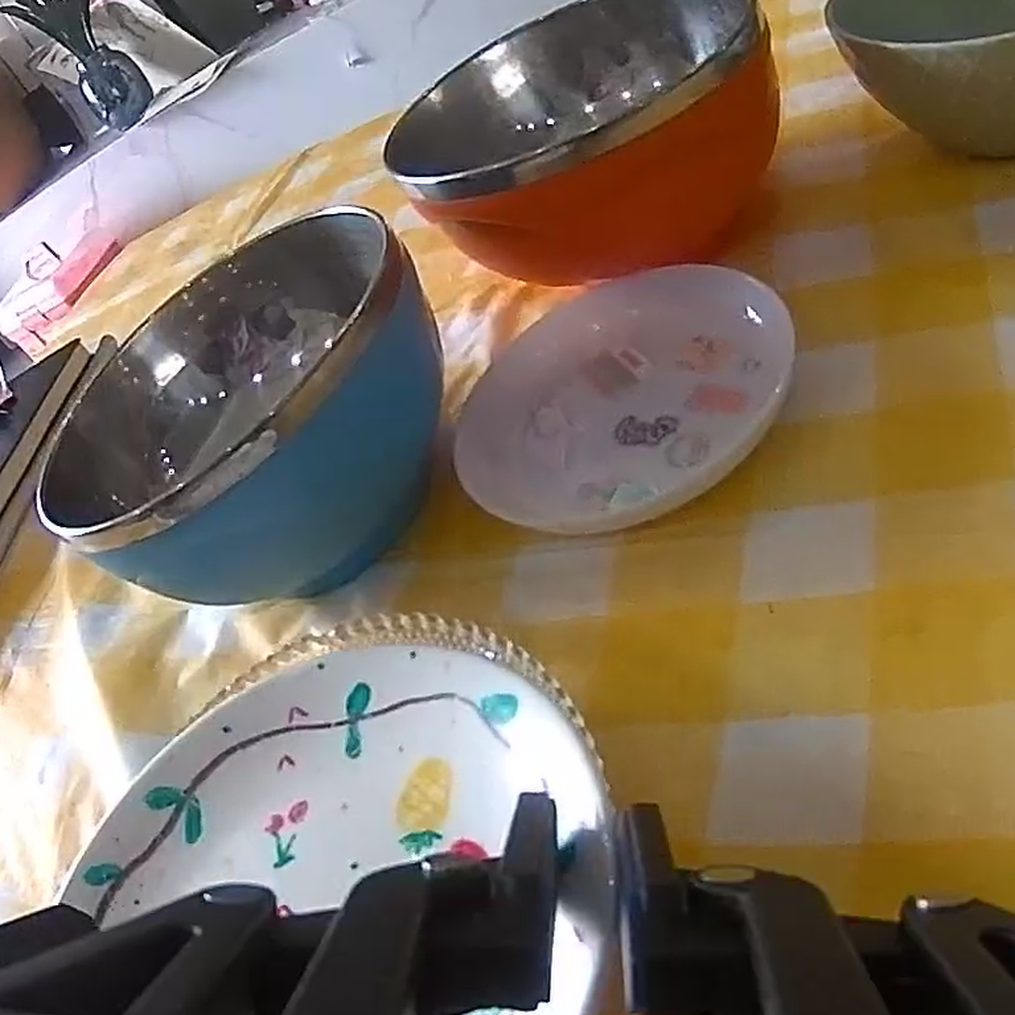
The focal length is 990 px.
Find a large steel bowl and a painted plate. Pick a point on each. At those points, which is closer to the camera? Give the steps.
Large steel bowl: pixel (608, 138), depth ≈ 22.3 cm
Painted plate: pixel (653, 382), depth ≈ 25.5 cm
Comparison: 22.3 < 25.5
Answer: large steel bowl
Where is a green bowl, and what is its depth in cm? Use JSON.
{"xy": [990, 42], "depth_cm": 20.7}
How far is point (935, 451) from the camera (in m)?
0.206
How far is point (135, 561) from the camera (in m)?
0.221
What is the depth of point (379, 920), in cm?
8.4
